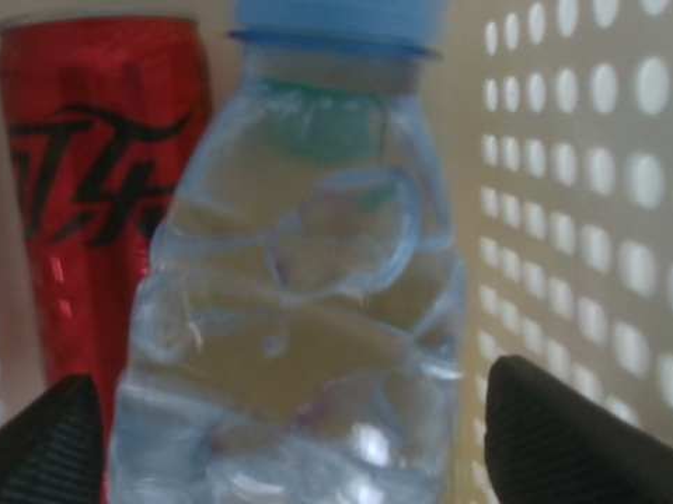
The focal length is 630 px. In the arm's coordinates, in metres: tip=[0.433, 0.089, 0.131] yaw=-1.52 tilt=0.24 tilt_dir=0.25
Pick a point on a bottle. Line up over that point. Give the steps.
Bottle: pixel (286, 391)
Going straight down, the gripper lands at: (309, 303)
Error right in the picture ≈ -0.007 m
Error up in the picture ≈ -0.023 m
Picture right, in the arm's axes = (cos(yaw), sin(yaw)) = (cos(-1.52), sin(-1.52)) = (0.051, -0.999)
Picture up, in the arm's axes = (-sin(yaw), cos(yaw)) = (0.999, 0.051)
Move = error right * picture right + error up * picture up = -0.007 * (0.051, -0.999) + (-0.023) * (0.999, 0.051) = (-0.023, 0.006) m
Target = tip + move = (0.433, 0.089) + (-0.023, 0.006) = (0.410, 0.095) m
Length of the move = sqrt((-0.023)^2 + 0.006^2) = 0.024 m
Lined up before the move (within 0.02 m)? 0.024 >= 0.02, so no
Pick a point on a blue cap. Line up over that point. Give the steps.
Blue cap: pixel (414, 27)
Going straight down, the gripper lands at: (309, 303)
Error right in the picture ≈ 0.038 m
Error up in the picture ≈ 0.087 m
Picture right, in the arm's axes = (cos(yaw), sin(yaw)) = (cos(-1.52), sin(-1.52)) = (0.051, -0.999)
Picture up, in the arm's axes = (-sin(yaw), cos(yaw)) = (0.999, 0.051)
Move = error right * picture right + error up * picture up = 0.038 * (0.051, -0.999) + 0.087 * (0.999, 0.051) = (0.089, -0.034) m
Target = tip + move = (0.433, 0.089) + (0.089, -0.034) = (0.522, 0.055) m
Length of the move = sqrt(0.089^2 + (-0.034)^2) = 0.095 m
Lined up before the move (within 0.02 m)? 0.095 >= 0.02, so no
